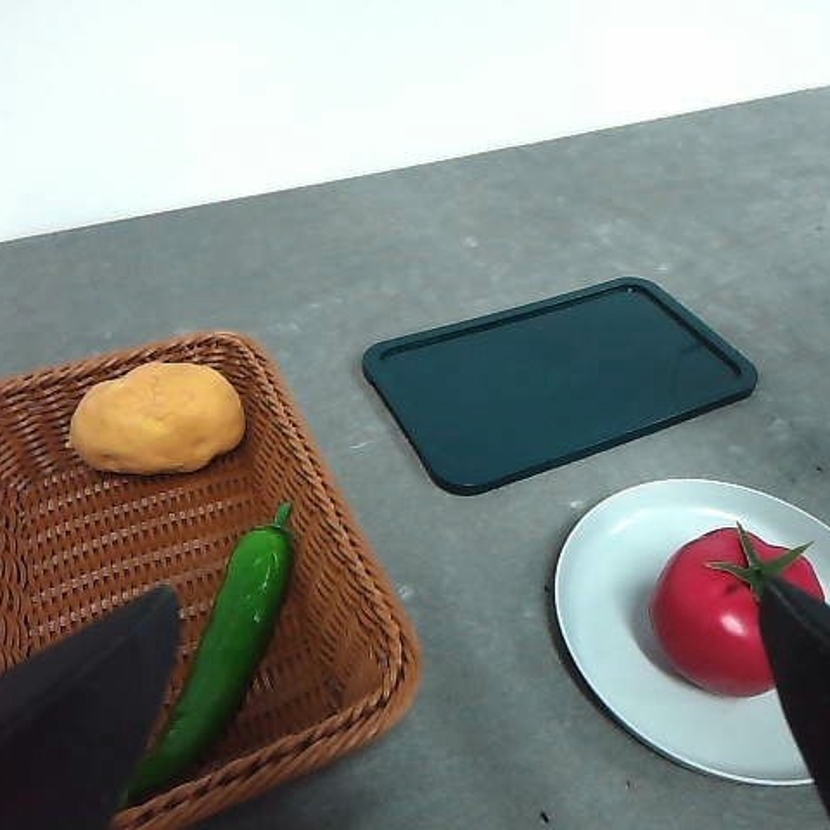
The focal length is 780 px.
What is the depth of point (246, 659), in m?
0.368
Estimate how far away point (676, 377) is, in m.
0.588
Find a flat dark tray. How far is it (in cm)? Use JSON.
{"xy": [562, 379], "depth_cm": 58.0}
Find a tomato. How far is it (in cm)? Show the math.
Position in the image: (713, 614)
Edges: (686, 680), (767, 543)
Span in the image = √((767 - 686)² + (680 - 543)²) = 159 px
Actual span ≈ 7.8 cm
Depth = focal length · actual span / span in the image = 780 · 7.8 / 159 = 38.3 cm
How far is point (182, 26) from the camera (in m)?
0.654
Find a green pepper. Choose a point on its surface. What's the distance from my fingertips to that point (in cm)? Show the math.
Where the fingertips would meet: pixel (479, 604), depth ≈ 12.3 cm
Green pepper: pixel (232, 637), depth ≈ 37.1 cm
Forward = object depth - fingertip depth = 37.1 - 12.3 = 24.8 cm
Right of the fingertips ≈ -11.4 cm
Down from the fingertips ≈ 7.5 cm
Distance = √(forward² + right² + down²) = √(24.8² + (-11.4)² + 7.5²) = 28.3 cm
